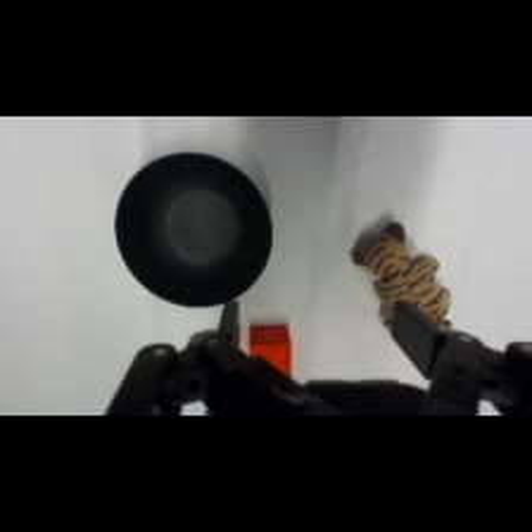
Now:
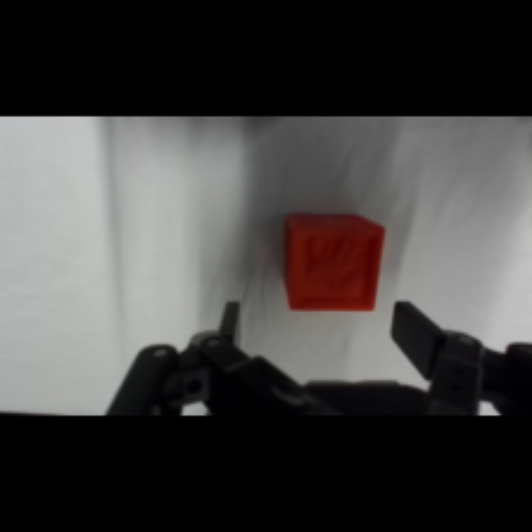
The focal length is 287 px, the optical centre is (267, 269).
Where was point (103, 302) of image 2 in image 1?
hidden
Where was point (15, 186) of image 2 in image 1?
[111, 319]
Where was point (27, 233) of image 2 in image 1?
[115, 340]
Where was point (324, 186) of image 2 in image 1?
[268, 313]
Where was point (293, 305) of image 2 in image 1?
hidden
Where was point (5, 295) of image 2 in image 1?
[101, 371]
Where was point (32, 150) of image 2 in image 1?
[120, 303]
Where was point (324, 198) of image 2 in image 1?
[269, 318]
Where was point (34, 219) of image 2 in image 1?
[119, 333]
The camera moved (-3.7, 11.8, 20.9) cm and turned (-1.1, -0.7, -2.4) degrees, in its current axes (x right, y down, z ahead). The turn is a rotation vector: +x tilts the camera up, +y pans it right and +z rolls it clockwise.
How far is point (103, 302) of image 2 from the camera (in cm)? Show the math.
Match in image 1: hidden, so can't triangulate
Estimated depth ≈ 24.3 cm
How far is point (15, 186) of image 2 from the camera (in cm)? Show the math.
Match in image 1: (111, 319)
Lens distortion: small
With the camera's turn undone = (111, 319) rotated by (1.1, 0.7, 2.4) degrees = (114, 307)
Parallax in y = 307 - 186 = 121 px
Pixels from centre = 307 - 269 = 38 px
Depth = (focal length * move down - pixels from centre * move ahead) / parallax = (287 * 11.8 - 38 * 20.9) / 121 = (3386.6 - 794.2) / 121 = 2592.4 / 121 = 21.4 cm
